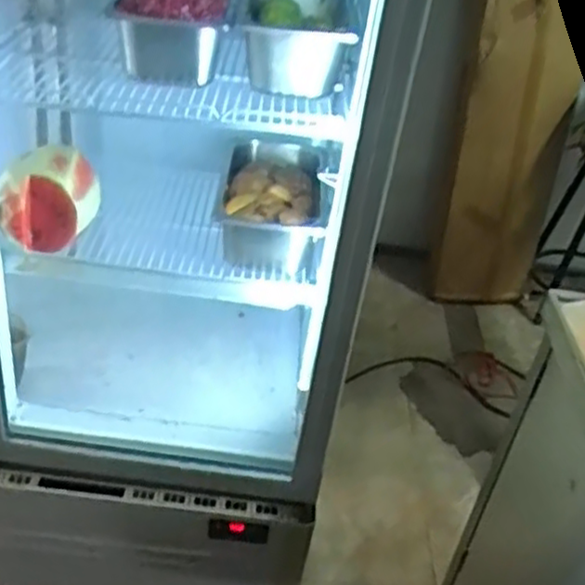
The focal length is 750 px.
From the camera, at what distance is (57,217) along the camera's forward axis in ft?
3.470

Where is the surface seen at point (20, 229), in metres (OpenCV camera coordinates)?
(-0.381, -0.088, 1.036)

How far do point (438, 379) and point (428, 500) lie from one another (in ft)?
1.437

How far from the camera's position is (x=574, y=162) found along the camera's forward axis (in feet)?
7.434

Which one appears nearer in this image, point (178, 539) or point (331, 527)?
point (178, 539)

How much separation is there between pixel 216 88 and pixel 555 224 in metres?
1.660

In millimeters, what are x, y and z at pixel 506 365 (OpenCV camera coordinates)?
(624, 213, 2195)

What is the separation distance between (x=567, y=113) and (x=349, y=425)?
109.0cm

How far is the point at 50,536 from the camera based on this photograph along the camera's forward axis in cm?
122.5

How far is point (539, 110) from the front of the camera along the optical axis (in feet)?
6.711

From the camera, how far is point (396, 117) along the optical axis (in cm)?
79.9

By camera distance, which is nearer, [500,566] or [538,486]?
[538,486]

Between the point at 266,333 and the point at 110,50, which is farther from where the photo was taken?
the point at 266,333

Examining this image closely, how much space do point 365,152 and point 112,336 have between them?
2.319 feet

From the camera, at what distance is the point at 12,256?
42.09 inches

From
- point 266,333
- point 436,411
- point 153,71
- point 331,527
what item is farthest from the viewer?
point 436,411

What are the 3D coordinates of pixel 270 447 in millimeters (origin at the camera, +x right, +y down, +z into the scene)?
(-35, 248, 1189)

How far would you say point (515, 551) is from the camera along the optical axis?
3.940 ft

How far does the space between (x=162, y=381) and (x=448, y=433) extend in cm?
106.0

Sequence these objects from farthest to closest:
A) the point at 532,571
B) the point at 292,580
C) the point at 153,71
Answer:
the point at 292,580, the point at 532,571, the point at 153,71

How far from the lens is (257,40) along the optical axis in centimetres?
97.4

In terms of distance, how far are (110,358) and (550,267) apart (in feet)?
5.275

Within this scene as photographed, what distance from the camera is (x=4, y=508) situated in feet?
3.928
